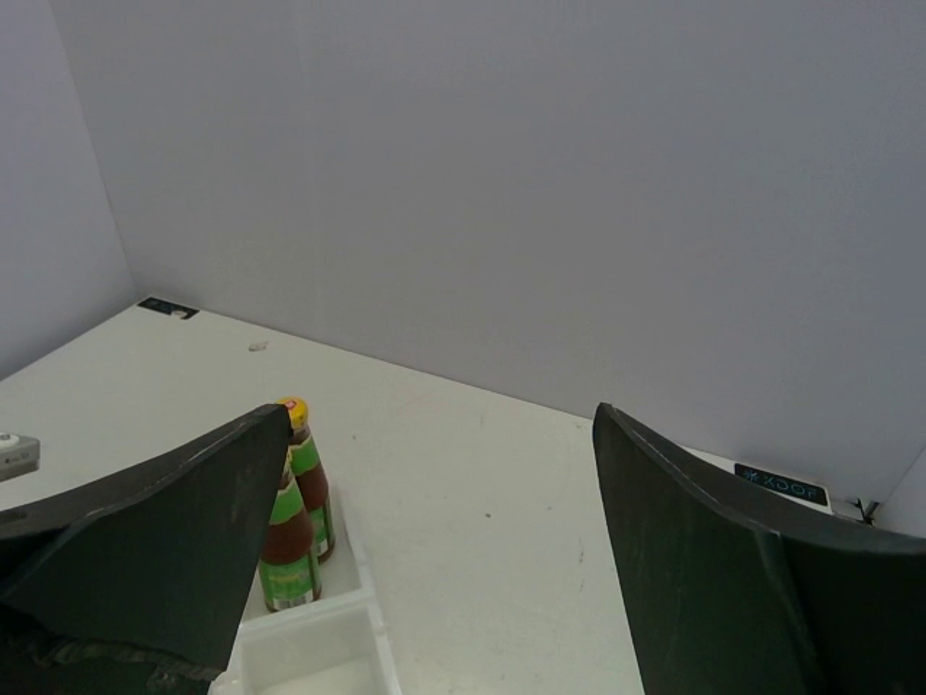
[INFO] left or right from the gripper to the yellow cap near 300,406: left
[INFO] the yellow cap near 300,406 forward distance from tips along the tool axis (cm): 19.8
